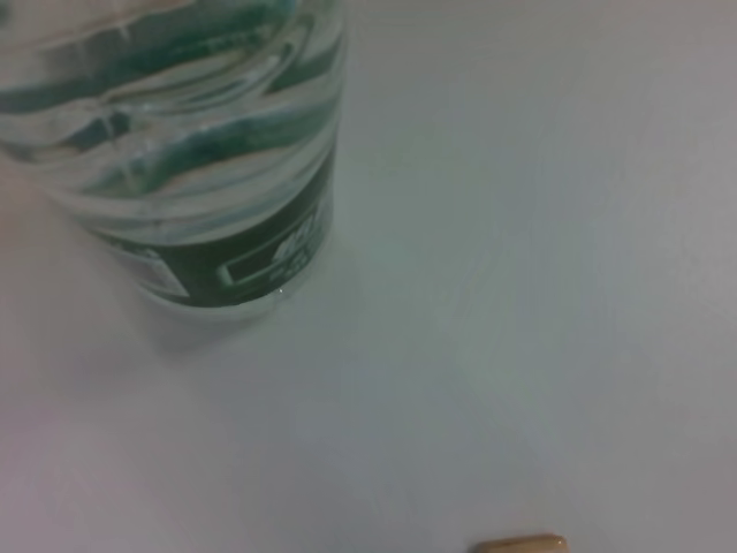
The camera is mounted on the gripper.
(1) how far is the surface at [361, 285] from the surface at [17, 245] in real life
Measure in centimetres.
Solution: 9.9cm
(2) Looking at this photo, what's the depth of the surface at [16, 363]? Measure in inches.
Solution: 7.7in
